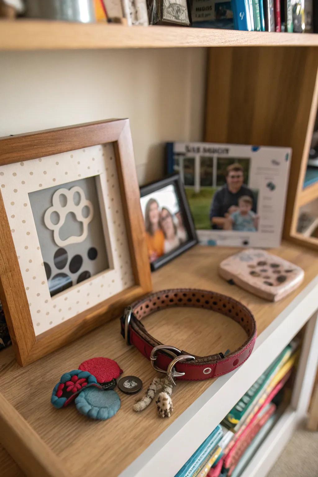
Question: gripper aperture needed for the white paw print cutout at [66, 209] in centimeters?
Answer: 6.0 cm

Question: closer to camera: the teal book at [256, 389] or the white paw print cutout at [66, 209]?
Answer: the white paw print cutout

